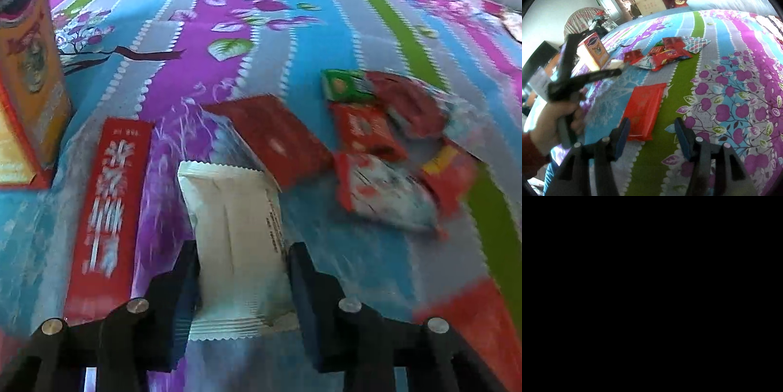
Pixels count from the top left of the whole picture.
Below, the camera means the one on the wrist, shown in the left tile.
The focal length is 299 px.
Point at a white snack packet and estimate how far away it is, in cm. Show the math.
Location: (235, 235)
Endpoints: (197, 251), (283, 244)
Span in the image = √((283 - 197)² + (251 - 244)²) = 86 px
Real span ≈ 3.4 cm
Distance from the camera = focal length · real span / span in the image = 299 · 3.4 / 86 = 11.8 cm
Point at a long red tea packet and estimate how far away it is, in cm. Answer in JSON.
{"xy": [112, 211], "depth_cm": 14.8}
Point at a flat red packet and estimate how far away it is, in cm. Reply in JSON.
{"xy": [274, 137], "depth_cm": 18.0}
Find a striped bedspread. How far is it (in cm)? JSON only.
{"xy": [201, 12], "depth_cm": 30.5}
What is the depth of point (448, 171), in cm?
15.4
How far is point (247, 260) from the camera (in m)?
0.11
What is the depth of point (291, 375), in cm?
10.3
